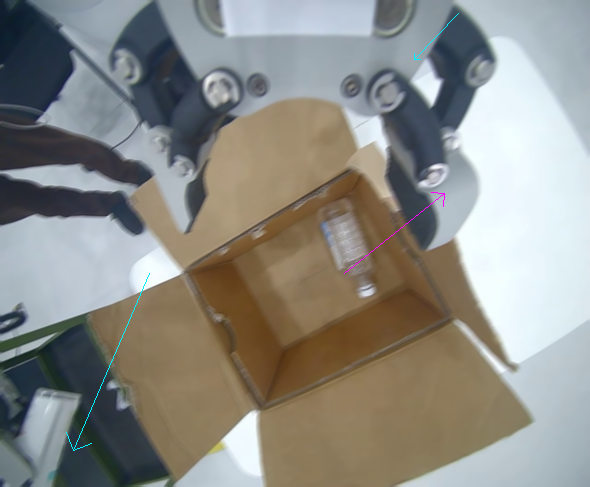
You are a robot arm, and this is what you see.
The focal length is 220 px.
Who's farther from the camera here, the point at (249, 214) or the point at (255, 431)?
The point at (255, 431).
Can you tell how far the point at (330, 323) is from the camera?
452 millimeters.
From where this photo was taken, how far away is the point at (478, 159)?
406 millimeters.
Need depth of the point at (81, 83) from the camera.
1196 millimeters.
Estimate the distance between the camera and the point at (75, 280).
1283 millimeters.
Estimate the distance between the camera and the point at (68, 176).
1238 millimeters.
